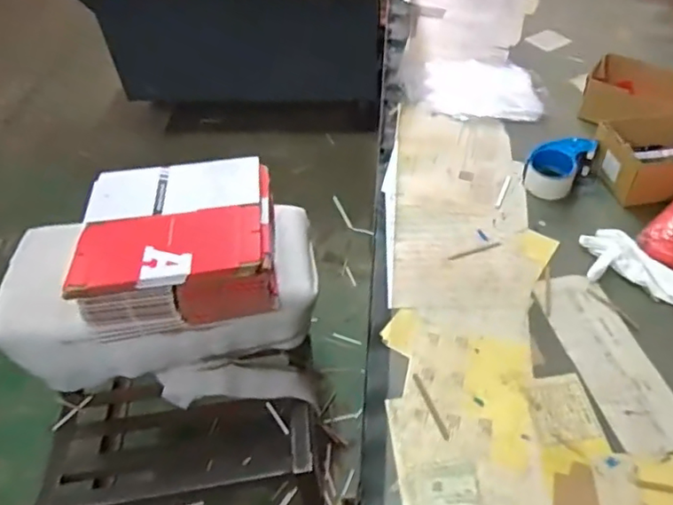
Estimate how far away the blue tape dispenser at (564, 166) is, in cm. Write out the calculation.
Edges: (523, 169), (590, 169)
True size ≈ 12.2 cm
Size in the image = 590 − 523 = 67 px
Focal length ≈ 560 px
Distance = focal length × true size ÷ size in the image = 560 × 12.2 ÷ 67 = 102.0 cm
